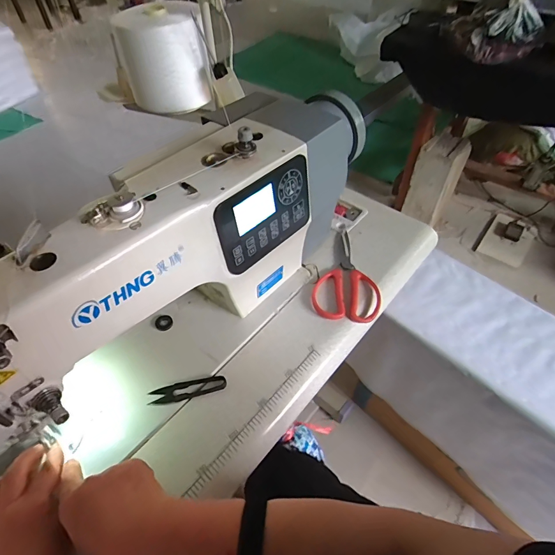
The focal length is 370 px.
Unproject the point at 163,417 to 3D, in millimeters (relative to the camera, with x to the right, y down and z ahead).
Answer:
(-142, 175, 463)

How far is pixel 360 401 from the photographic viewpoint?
1.190 m

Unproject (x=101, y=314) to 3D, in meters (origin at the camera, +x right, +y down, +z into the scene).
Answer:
(-0.164, 0.034, 0.347)

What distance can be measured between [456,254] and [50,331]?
169.7cm

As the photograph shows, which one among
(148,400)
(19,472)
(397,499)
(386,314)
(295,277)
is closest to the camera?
(19,472)

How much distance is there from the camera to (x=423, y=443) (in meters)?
1.049

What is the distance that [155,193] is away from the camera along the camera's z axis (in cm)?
38.5

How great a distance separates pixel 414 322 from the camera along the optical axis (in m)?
0.811

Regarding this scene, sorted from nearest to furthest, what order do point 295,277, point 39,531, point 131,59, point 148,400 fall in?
point 39,531, point 148,400, point 295,277, point 131,59

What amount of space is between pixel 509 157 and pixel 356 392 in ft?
4.959

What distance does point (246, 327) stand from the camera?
55.1 centimetres

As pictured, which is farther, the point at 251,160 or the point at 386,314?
the point at 386,314

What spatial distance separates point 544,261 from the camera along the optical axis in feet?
5.006

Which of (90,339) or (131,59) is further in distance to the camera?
(131,59)

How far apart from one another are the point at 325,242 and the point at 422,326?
322mm

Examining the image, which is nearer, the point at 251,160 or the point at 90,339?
the point at 90,339

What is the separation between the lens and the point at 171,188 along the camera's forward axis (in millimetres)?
389

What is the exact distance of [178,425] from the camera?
45.3 centimetres

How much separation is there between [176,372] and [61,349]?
0.184m

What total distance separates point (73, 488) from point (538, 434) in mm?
754

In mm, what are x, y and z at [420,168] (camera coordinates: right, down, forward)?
(603, -460, 1567)

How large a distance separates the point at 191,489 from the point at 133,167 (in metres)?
0.369

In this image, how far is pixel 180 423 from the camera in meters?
0.455
